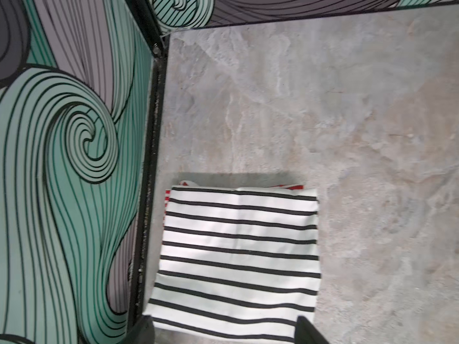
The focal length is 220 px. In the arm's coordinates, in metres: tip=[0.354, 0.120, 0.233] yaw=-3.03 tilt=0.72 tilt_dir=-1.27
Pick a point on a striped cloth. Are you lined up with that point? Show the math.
Striped cloth: pixel (237, 283)
Spot straight below the gripper: (244, 280)
Gap right in the image ≈ -0.007 m
Gap up in the image ≈ -0.003 m
Image right, in the arm's axes = (cos(yaw), sin(yaw)) = (cos(-3.03), sin(-3.03)) = (-0.994, -0.111)
Image up, in the arm's axes = (-sin(yaw), cos(yaw)) = (0.111, -0.994)
Move = gap right × image right + gap up × image up = -0.007 × (-0.994, -0.111) + (-0.003) × (0.111, -0.994) = (0.007, 0.004) m
New position = tip + move = (0.354, 0.120) + (0.007, 0.004) = (0.361, 0.124) m
Length of the move = √(0.007² + 0.004²) = 0.008 m
Lined up (within 0.02 m)? 0.008 < 0.02, so yes
